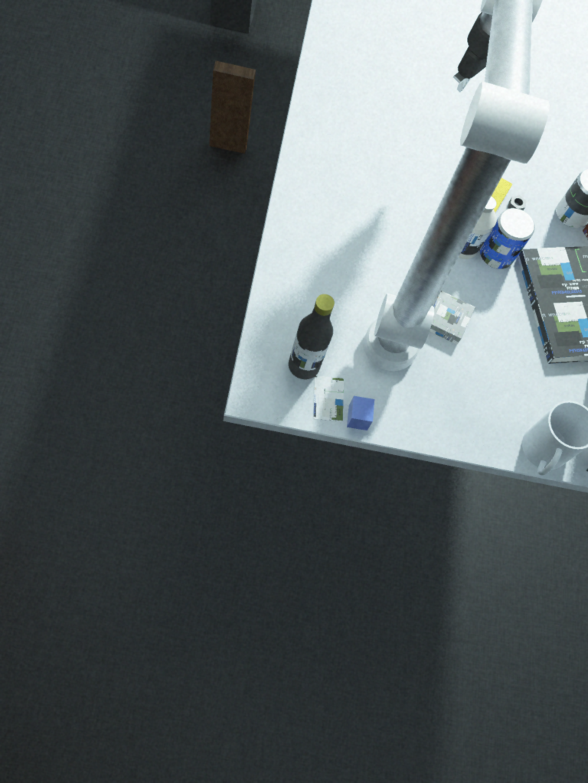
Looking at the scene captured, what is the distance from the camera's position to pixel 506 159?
40.04 inches

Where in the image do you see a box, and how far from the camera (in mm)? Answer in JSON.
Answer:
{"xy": [450, 317], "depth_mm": 1516}

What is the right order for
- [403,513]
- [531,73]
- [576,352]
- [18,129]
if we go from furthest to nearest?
1. [18,129]
2. [403,513]
3. [531,73]
4. [576,352]

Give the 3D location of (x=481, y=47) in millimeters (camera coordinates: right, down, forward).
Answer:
(328, -604, 1387)

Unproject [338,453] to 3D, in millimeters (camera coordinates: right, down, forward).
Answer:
(136, 187, 2404)

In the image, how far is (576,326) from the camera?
5.067ft

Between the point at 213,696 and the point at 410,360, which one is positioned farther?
the point at 213,696

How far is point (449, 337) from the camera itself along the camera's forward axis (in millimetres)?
1515

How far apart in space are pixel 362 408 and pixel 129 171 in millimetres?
1685

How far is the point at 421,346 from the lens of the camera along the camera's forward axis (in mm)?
1392

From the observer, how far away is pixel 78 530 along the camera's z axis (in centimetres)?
220.8

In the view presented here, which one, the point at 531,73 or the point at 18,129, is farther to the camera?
the point at 18,129

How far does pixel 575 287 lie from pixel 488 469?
17.05 inches

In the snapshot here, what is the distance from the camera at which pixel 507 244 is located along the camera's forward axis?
1.528 m

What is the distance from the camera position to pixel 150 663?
6.871 feet

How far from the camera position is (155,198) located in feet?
8.817

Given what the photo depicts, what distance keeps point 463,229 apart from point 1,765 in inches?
67.50

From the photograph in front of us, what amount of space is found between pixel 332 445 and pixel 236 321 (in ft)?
1.667

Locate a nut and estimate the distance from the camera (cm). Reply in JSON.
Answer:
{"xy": [518, 201], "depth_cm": 167.7}
